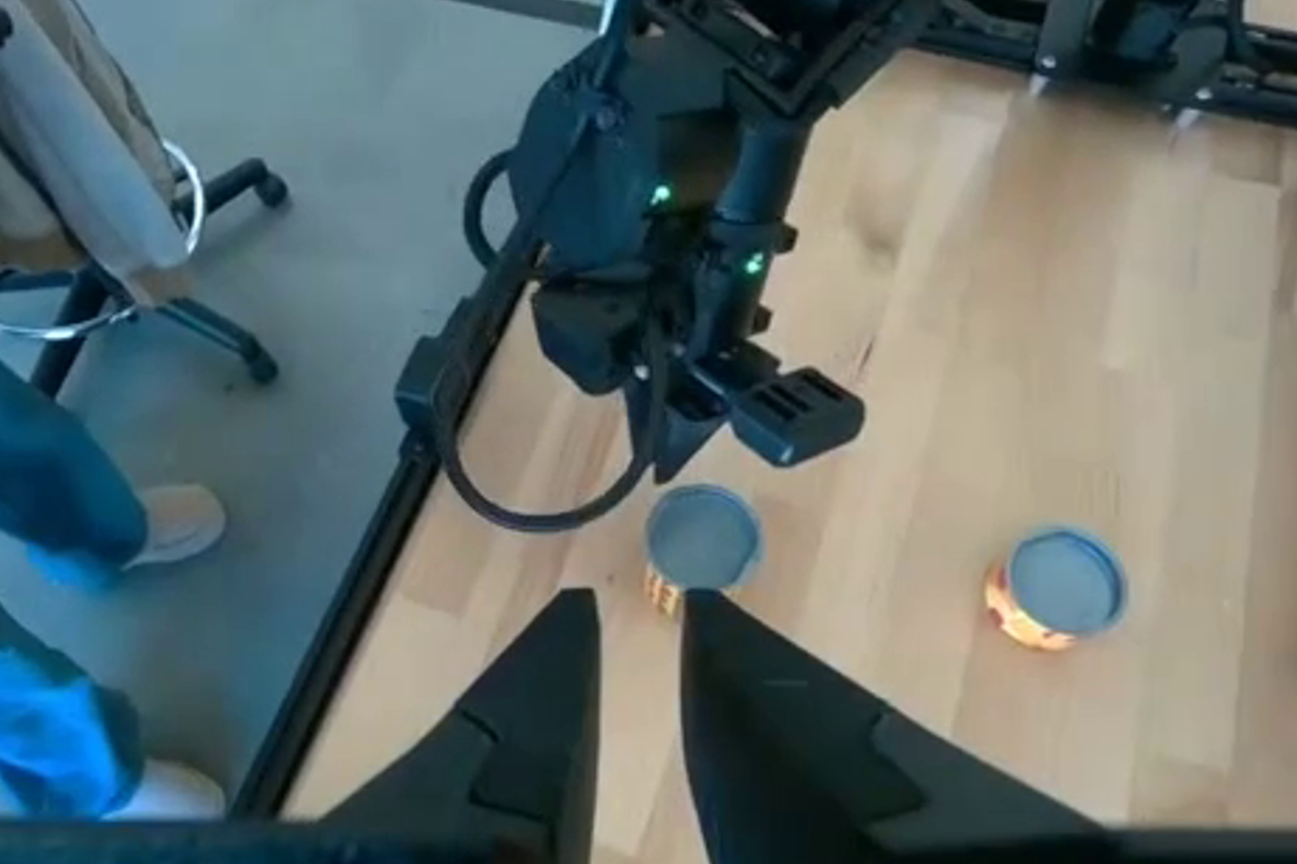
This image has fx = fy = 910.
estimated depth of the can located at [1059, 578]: 19.8 inches
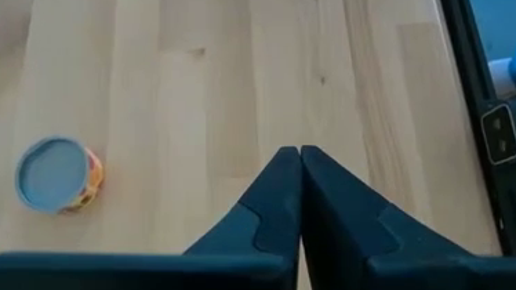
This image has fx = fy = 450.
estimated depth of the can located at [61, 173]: 14.9 inches
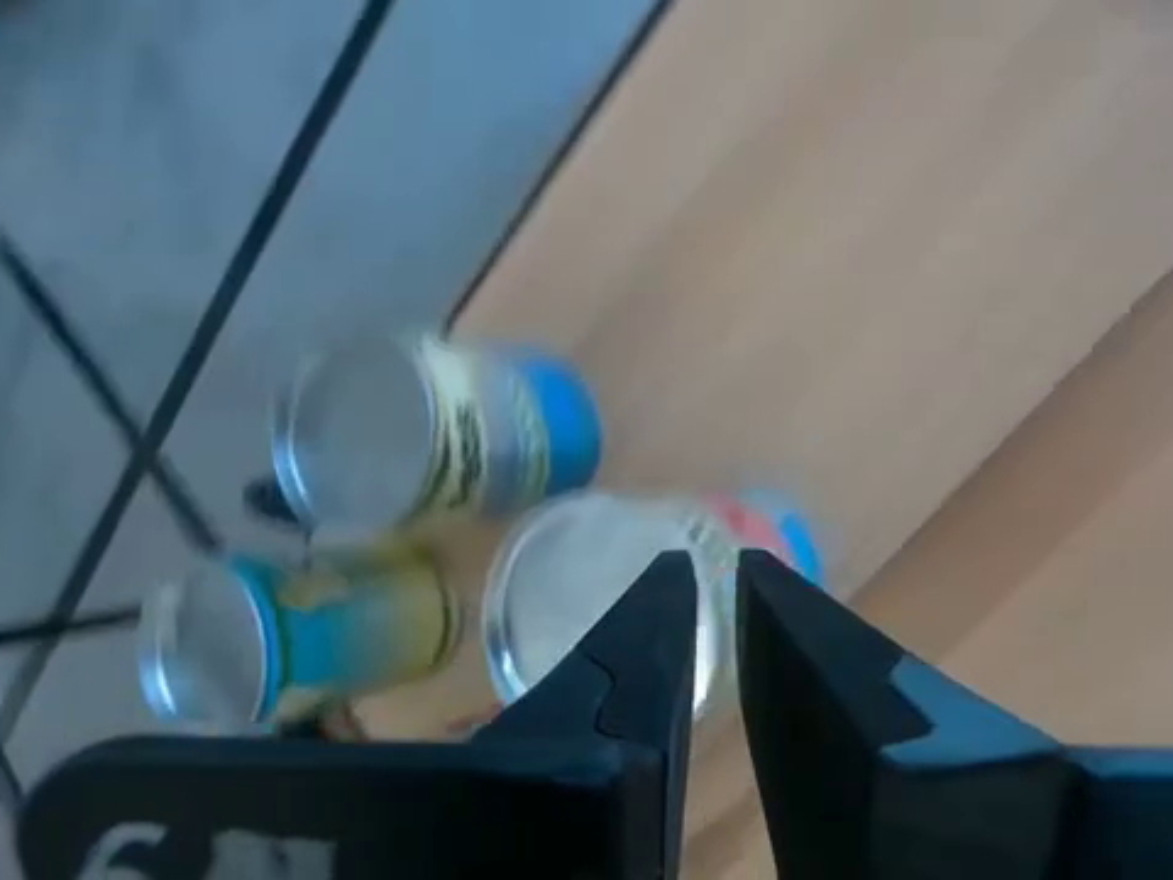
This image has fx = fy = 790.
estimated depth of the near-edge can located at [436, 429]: 9.0 inches
